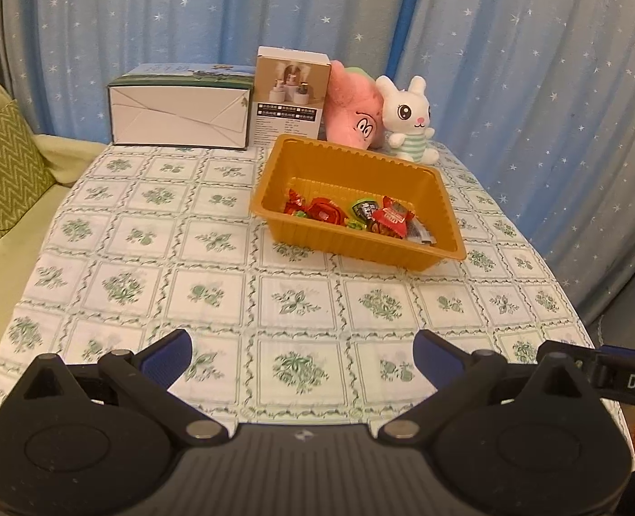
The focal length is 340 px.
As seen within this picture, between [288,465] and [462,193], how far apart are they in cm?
66.8

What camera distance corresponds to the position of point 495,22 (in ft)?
2.020

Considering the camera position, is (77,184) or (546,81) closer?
(77,184)

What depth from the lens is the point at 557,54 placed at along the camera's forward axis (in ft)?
2.003

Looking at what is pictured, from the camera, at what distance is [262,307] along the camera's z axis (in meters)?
0.357

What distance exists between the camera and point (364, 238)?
37.6cm

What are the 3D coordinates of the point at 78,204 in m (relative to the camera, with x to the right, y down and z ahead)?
(-0.351, -0.077, 0.402)

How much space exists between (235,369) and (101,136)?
109.5 cm

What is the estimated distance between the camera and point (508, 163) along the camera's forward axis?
34.24 inches

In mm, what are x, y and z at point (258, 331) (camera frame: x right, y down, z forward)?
(-60, 74, 335)

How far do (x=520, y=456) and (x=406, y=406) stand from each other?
0.281m

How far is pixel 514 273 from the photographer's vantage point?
0.483m

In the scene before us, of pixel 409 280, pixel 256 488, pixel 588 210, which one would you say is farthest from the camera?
pixel 588 210

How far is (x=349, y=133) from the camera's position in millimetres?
597

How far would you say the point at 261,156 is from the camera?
1.923 ft

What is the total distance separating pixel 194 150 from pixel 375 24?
49.2cm

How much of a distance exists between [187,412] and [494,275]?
1.647 feet

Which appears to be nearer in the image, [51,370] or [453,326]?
[51,370]

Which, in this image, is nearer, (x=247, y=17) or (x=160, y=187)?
(x=160, y=187)

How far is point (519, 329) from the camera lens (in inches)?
15.60

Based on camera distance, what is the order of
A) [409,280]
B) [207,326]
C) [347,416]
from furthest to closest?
[409,280]
[207,326]
[347,416]

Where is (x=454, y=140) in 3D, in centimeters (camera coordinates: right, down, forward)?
(39.5, -33.3, 86.9)

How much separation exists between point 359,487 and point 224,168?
0.550 metres
